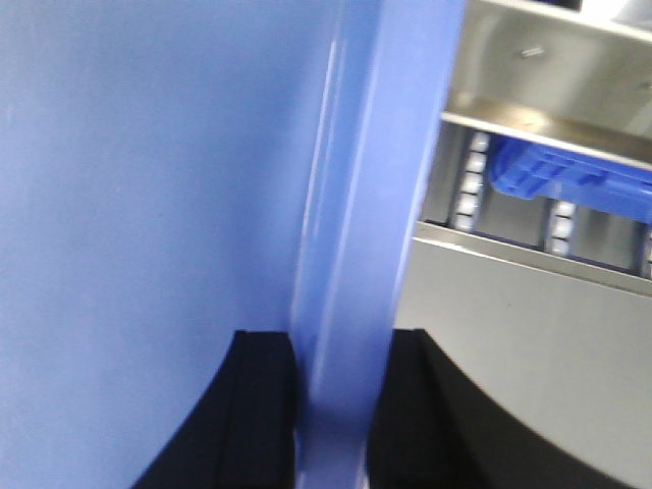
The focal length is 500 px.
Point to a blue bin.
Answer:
(571, 167)

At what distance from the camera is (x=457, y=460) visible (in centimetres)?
7.2

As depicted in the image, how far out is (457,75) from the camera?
0.205 m

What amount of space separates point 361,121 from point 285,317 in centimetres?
9.2

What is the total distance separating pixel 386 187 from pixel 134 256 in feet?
0.365

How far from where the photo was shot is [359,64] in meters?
0.097

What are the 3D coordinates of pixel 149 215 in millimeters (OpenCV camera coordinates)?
(-59, -4, 171)

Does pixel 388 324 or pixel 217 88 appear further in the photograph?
pixel 217 88

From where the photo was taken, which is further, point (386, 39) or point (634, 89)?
point (634, 89)

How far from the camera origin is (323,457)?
0.098 metres

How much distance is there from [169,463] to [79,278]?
11.5 cm

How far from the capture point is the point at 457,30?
0.084m

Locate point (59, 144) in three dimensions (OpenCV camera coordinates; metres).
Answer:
(-0.090, -0.028, 0.173)

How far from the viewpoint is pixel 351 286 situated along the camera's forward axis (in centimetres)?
9.1

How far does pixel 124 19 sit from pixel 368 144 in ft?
0.435

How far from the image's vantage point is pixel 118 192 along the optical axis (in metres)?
0.172

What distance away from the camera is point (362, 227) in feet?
0.291
